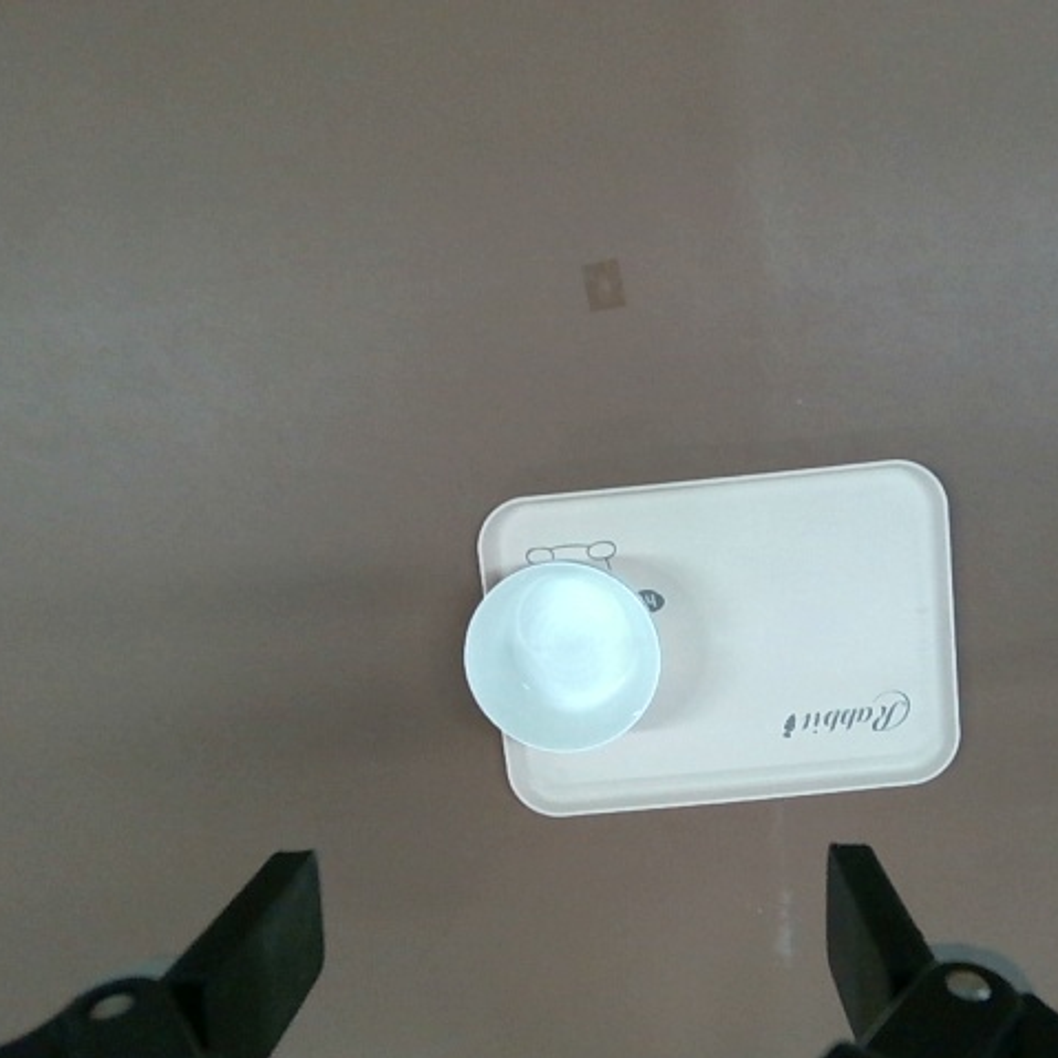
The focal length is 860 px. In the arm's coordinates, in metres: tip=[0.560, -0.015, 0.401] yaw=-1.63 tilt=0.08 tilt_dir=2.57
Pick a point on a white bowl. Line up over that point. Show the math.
White bowl: at (564, 641)
Going straight down, the gripper lands at: (640, 538)
Offset right in the image ≈ -0.050 m
Offset up in the image ≈ -0.065 m
Image right, in the arm's axes = (cos(yaw), sin(yaw)) = (cos(-1.63), sin(-1.63)) = (-0.059, -0.998)
Image up, in the arm's axes = (-sin(yaw), cos(yaw)) = (0.998, -0.059)
Move = offset right * image right + offset up * image up = -0.050 * (-0.059, -0.998) + (-0.065) * (0.998, -0.059) = (-0.062, 0.054) m
Goal = tip + move = (0.560, -0.015) + (-0.062, 0.054) = (0.498, 0.039) m
Length of the move = sqrt((-0.062)^2 + 0.054^2) = 0.082 m
Already lined up (within 0.02 m)? 0.082 >= 0.02, so no
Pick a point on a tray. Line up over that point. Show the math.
Tray: at (798, 586)
Going straight down, the gripper lands at: (640, 538)
Offset right in the image ≈ 0.104 m
Offset up in the image ≈ -0.033 m
Image right, in the arm's axes = (cos(yaw), sin(yaw)) = (cos(-1.63), sin(-1.63)) = (-0.059, -0.998)
Image up, in the arm's axes = (-sin(yaw), cos(yaw)) = (0.998, -0.059)
Move = offset right * image right + offset up * image up = 0.104 * (-0.059, -0.998) + (-0.033) * (0.998, -0.059) = (-0.039, -0.102) m
Goal = tip + move = (0.560, -0.015) + (-0.039, -0.102) = (0.521, -0.117) m
Length of the move = sqrt((-0.039)^2 + (-0.102)^2) = 0.109 m
Already lined up (within 0.02 m)? 0.109 >= 0.02, so no
